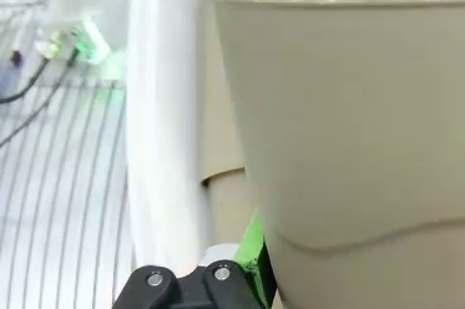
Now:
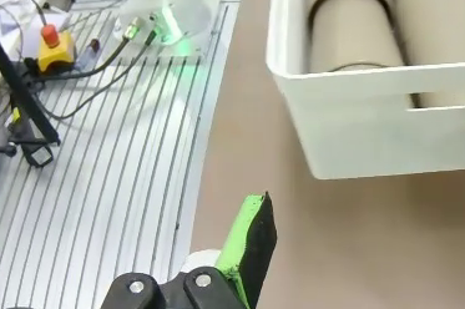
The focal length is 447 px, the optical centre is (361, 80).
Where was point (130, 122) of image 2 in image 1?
[55, 164]
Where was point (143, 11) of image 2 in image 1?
[65, 25]
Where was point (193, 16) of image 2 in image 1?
[123, 29]
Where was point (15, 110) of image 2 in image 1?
out of view
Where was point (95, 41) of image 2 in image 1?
[16, 54]
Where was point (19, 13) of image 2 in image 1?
out of view
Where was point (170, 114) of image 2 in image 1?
[97, 155]
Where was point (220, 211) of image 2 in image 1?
out of view
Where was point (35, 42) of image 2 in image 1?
out of view
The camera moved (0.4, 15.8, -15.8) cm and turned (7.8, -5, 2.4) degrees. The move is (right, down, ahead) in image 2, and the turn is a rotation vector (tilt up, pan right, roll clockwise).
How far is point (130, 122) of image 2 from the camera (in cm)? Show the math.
Same point in image 1: (55, 164)
Lens distortion: too large to triangulate
Depth by eye ≈ 75.7 cm
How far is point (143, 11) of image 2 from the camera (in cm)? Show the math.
Same point in image 1: (65, 25)
Lens distortion: too large to triangulate
Depth by eye ≈ 84.2 cm
